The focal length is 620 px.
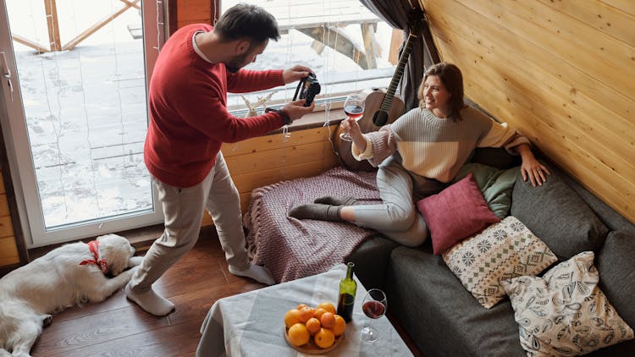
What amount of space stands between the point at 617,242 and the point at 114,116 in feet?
7.61

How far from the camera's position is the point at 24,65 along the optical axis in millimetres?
2715

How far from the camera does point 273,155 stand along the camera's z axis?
340 cm

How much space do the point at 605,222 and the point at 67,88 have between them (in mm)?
2428

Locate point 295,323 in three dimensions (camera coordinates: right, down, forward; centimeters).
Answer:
(-8, 50, 212)

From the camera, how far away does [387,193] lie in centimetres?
302

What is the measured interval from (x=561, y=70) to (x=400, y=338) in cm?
113

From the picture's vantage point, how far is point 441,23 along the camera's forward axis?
2.97 metres

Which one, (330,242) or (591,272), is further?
(330,242)

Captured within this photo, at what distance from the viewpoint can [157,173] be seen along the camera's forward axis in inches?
100

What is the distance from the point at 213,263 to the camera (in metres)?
3.24

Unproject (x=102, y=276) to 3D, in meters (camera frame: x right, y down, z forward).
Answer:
(-1.02, 0.46, 2.92)

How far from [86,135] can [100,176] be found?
0.24 metres

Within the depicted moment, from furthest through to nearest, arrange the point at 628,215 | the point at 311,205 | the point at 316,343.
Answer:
the point at 311,205
the point at 628,215
the point at 316,343

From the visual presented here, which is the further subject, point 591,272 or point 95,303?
point 95,303

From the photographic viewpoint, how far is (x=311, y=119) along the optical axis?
11.3ft

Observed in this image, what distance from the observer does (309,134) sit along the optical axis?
3.44m

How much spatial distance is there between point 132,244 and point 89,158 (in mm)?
514

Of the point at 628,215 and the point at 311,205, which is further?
the point at 311,205

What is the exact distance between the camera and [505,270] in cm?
260

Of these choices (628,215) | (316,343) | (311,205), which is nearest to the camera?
(316,343)

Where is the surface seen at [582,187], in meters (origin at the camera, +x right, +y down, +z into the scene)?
(1.17, 0.04, 2.71)

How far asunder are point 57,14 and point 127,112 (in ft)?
1.92
